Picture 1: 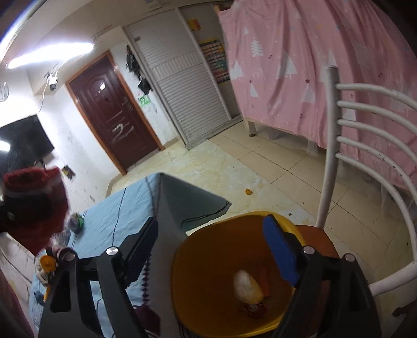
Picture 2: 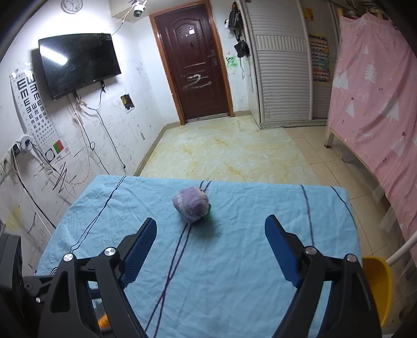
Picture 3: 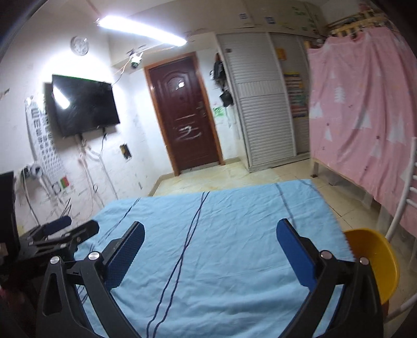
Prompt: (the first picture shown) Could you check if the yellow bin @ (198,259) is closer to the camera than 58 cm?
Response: yes

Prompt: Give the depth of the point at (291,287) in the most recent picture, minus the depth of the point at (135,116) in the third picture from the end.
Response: -210.8 cm

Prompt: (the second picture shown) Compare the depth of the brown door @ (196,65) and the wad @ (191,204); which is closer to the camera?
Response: the wad

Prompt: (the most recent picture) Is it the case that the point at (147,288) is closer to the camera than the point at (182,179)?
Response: yes

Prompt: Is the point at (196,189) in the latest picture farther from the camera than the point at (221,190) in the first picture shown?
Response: yes

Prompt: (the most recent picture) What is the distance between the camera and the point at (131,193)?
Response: about 171.7 cm

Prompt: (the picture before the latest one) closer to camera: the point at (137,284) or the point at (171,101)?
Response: the point at (137,284)

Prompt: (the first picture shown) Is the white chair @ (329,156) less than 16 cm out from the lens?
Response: no

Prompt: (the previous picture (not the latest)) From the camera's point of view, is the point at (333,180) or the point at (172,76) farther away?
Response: the point at (172,76)

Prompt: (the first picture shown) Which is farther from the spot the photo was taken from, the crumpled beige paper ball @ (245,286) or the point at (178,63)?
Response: the point at (178,63)

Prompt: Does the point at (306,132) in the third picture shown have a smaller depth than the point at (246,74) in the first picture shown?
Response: no

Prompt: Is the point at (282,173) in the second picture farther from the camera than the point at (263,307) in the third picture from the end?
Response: yes

